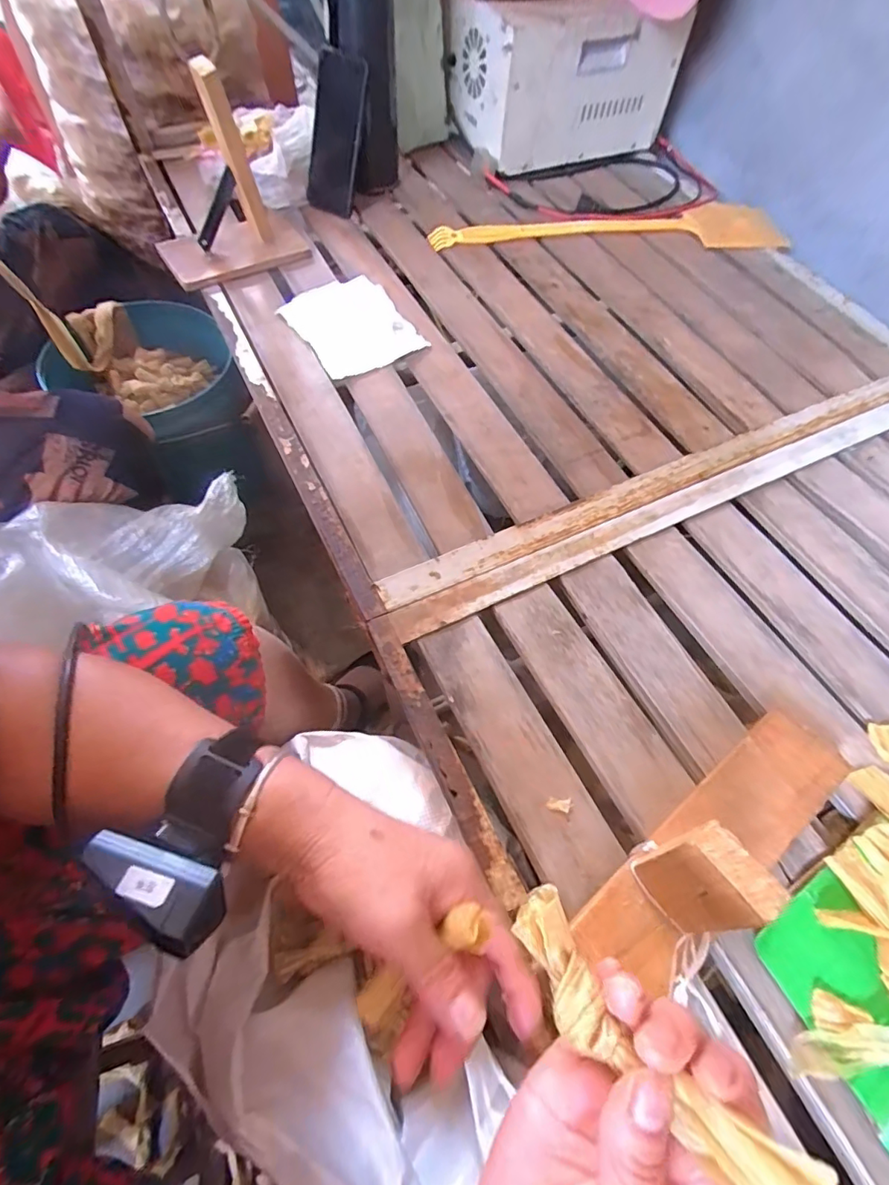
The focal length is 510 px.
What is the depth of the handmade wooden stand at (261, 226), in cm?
60.7
